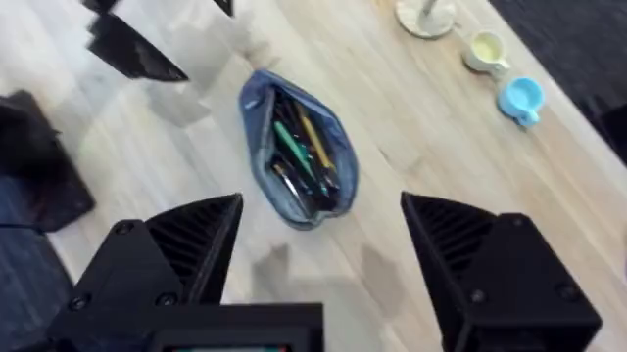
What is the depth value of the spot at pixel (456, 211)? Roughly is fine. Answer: Roughly 6in.
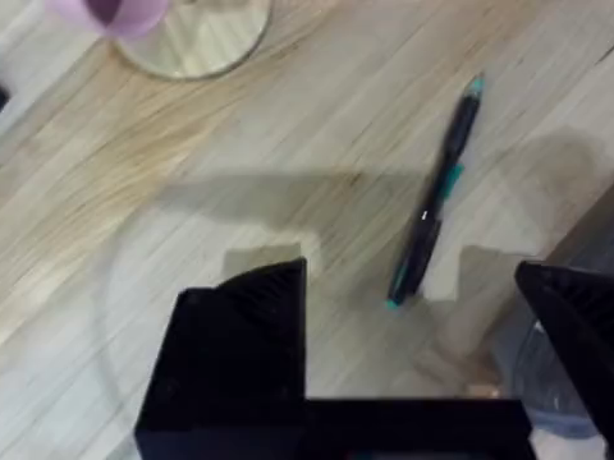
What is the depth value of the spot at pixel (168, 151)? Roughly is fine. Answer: Roughly 11in.
